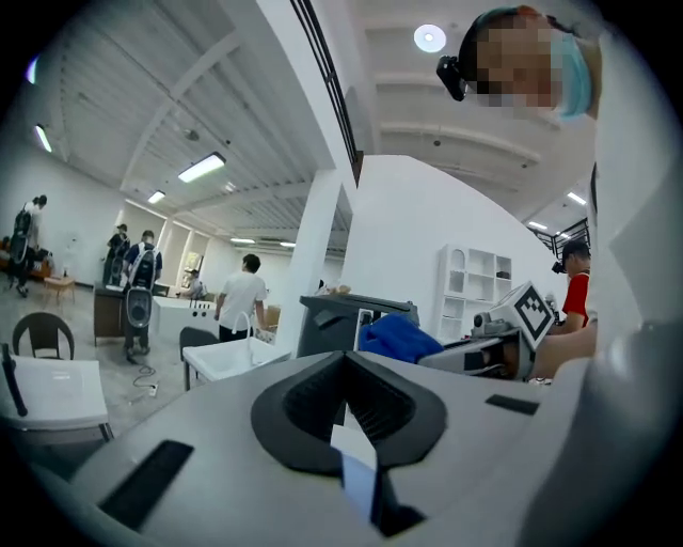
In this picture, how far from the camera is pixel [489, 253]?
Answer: About 1.65 metres.
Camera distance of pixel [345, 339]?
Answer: About 0.77 metres.
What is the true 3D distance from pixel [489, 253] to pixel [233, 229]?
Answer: About 6.36 metres.
